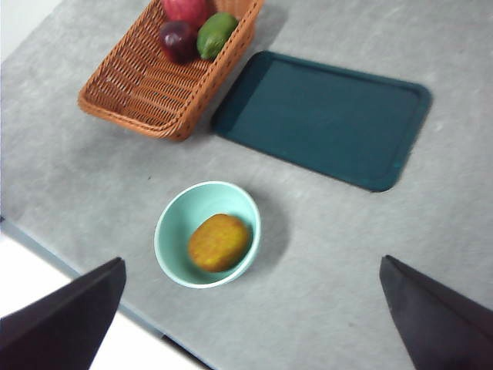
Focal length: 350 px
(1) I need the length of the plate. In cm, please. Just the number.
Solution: 26.8
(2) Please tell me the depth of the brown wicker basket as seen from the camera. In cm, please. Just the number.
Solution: 56.6
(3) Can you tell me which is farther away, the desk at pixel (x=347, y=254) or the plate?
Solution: plate
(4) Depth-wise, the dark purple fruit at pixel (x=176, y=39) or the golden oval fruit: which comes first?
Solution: golden oval fruit
